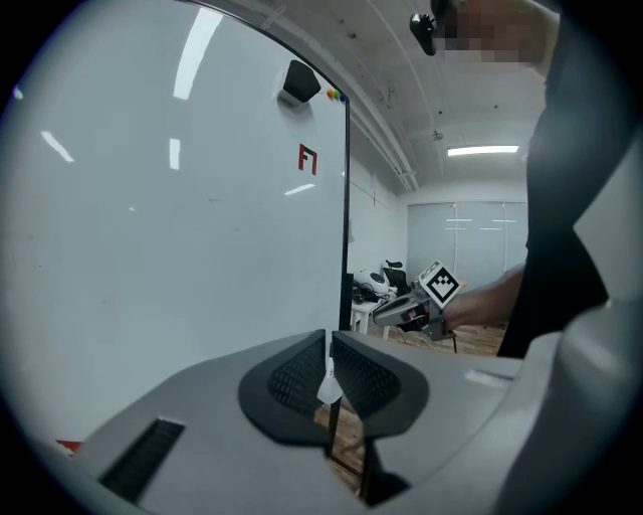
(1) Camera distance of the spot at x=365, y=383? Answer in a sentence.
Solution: The distance from the camera to the spot at x=365, y=383 is 6.9 cm.
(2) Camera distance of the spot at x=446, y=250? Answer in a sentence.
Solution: The distance from the camera to the spot at x=446, y=250 is 284.8 cm.
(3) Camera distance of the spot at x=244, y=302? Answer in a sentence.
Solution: The distance from the camera to the spot at x=244, y=302 is 20.5 cm.
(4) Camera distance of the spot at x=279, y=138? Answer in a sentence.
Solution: The distance from the camera to the spot at x=279, y=138 is 22.1 cm.
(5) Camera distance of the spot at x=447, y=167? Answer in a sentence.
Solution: The distance from the camera to the spot at x=447, y=167 is 266.7 cm.
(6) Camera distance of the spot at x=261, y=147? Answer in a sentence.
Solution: The distance from the camera to the spot at x=261, y=147 is 20.0 cm.
